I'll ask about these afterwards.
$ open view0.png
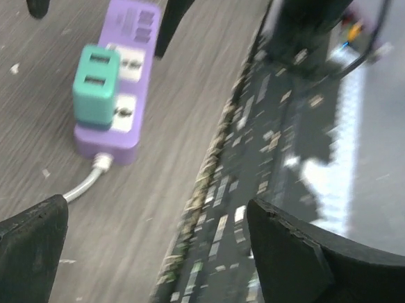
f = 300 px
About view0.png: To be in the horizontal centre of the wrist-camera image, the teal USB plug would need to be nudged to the right.
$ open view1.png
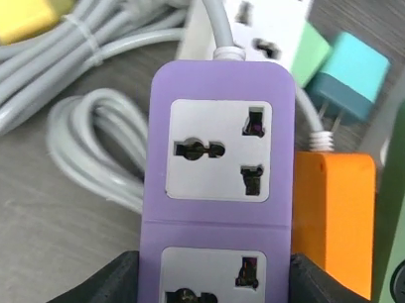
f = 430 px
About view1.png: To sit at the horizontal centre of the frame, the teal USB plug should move left.
